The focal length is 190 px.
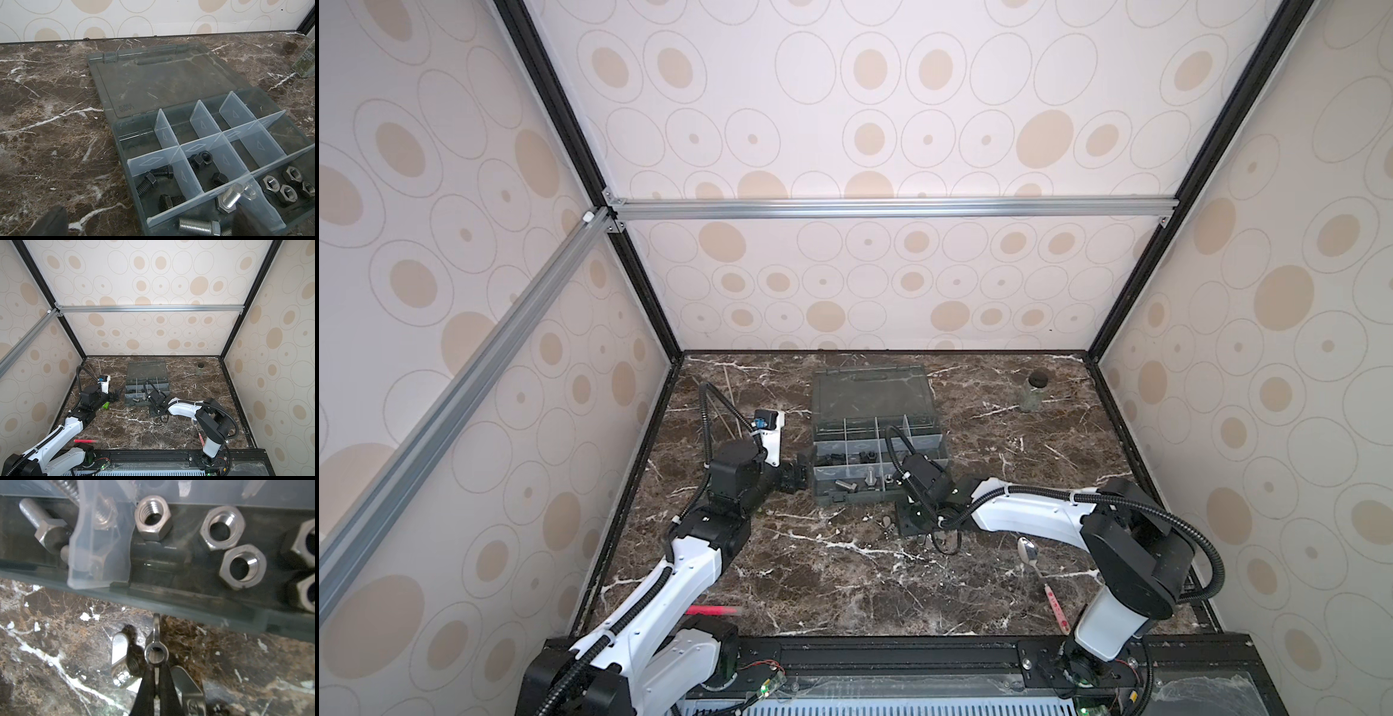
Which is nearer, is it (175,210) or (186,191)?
(175,210)

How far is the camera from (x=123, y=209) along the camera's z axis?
0.864 ft

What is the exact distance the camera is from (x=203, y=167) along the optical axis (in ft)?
1.042

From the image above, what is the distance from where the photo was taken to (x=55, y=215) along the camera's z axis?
0.279 ft

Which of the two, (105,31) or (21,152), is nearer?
(21,152)

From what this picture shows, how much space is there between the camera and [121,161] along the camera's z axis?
10.13 inches

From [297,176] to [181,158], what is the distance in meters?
0.210

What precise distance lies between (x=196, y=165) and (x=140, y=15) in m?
0.392

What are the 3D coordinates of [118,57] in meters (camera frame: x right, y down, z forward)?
(-0.088, -0.129, 0.434)

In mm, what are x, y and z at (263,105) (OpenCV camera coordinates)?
(204, -23, 385)

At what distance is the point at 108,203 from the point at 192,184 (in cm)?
11.4

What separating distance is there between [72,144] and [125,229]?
0.140 meters

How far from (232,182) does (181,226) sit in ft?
0.264

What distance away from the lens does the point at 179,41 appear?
0.524 m

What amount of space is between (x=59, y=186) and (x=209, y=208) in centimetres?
20.9

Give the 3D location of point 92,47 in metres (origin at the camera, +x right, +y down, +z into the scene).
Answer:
(-0.153, -0.157, 0.447)

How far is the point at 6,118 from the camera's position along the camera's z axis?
0.305m

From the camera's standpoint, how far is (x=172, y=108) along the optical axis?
319mm

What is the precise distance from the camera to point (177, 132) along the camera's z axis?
34.8cm

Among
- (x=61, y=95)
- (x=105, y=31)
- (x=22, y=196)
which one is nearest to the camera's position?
(x=22, y=196)

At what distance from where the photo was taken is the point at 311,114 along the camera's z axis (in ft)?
1.467

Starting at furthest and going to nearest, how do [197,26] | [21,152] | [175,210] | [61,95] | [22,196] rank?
[197,26], [61,95], [21,152], [22,196], [175,210]

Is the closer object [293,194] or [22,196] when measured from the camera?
[22,196]
